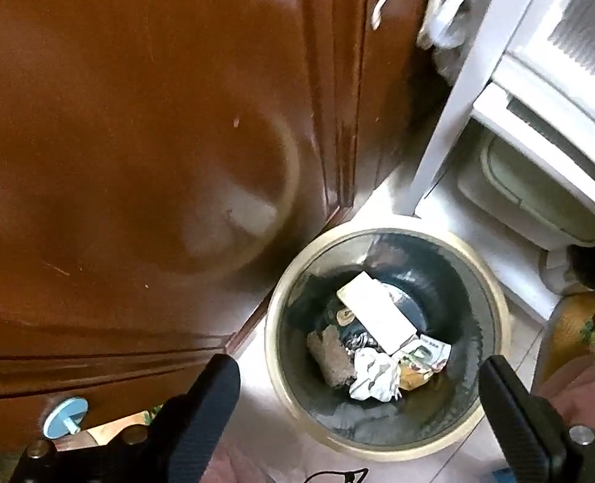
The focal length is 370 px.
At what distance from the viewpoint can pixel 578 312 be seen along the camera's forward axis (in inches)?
15.54

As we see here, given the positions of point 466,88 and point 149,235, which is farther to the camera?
point 466,88

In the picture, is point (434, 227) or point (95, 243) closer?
point (95, 243)

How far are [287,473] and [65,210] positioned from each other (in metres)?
0.637

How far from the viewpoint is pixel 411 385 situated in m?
0.524

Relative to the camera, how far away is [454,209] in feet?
1.585

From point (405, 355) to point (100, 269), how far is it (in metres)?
0.473

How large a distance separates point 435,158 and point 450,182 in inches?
5.57

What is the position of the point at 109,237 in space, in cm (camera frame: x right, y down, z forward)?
(-8.6, -0.2, 15.7)

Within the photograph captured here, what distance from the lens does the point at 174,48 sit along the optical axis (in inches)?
4.45

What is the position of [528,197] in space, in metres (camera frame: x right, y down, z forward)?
(0.224, -0.047, 0.318)

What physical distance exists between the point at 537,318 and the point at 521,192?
280 millimetres

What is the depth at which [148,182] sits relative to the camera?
156 millimetres

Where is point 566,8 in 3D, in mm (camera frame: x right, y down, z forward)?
(140, -134, 137)

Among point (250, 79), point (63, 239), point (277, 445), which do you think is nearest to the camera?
point (63, 239)

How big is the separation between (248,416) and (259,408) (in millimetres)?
27

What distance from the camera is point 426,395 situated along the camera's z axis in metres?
0.484

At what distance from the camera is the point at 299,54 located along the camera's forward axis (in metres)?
0.173

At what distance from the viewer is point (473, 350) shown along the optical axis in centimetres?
41.7

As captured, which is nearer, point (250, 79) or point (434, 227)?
point (250, 79)

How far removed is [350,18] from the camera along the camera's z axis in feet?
0.576

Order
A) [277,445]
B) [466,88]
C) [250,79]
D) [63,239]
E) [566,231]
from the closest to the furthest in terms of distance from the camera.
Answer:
1. [63,239]
2. [250,79]
3. [466,88]
4. [566,231]
5. [277,445]

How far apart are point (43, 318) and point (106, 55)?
0.118 metres
